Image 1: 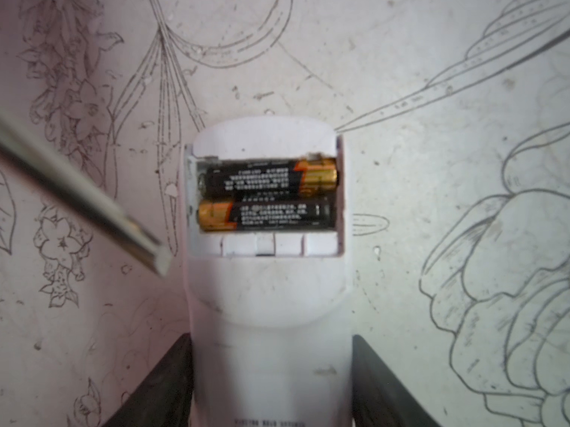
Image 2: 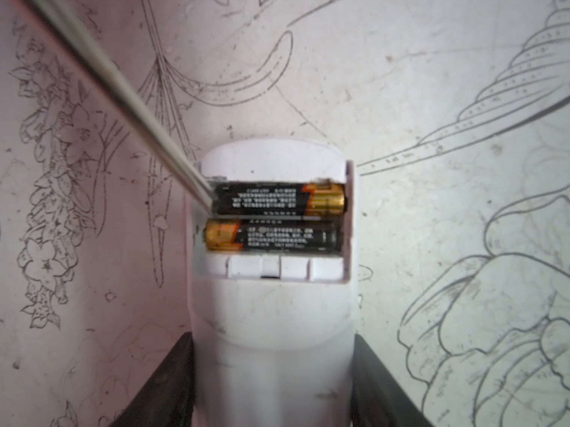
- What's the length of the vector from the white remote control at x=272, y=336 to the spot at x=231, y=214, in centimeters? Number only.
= 3.9
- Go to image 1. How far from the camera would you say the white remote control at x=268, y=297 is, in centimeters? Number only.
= 7.5
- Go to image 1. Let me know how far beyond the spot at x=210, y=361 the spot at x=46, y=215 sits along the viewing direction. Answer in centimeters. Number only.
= 2.3
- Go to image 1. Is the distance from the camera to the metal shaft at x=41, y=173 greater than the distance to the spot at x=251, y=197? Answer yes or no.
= Yes.
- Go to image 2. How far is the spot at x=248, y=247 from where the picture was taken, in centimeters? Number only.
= 8.2
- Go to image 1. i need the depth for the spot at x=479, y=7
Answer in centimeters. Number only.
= 8.8
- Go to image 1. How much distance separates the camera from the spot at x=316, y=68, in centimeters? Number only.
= 9.2
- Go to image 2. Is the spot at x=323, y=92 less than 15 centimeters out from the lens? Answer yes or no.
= Yes.
